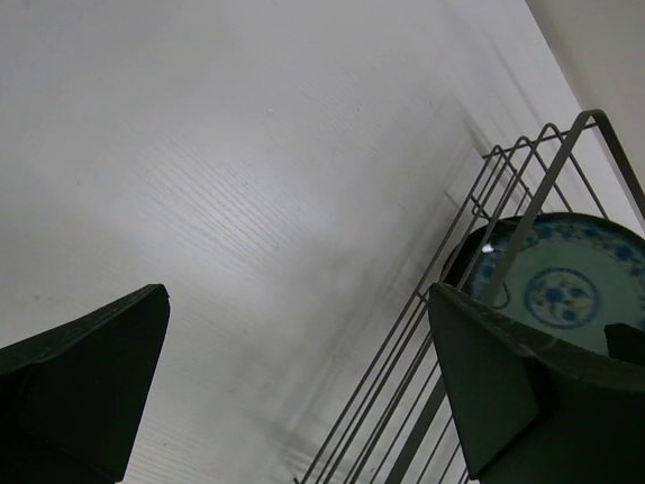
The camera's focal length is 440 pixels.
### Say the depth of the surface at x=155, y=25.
About 0.272 metres.

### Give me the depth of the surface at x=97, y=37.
About 0.255 metres.

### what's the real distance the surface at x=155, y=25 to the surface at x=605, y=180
About 0.588 metres.

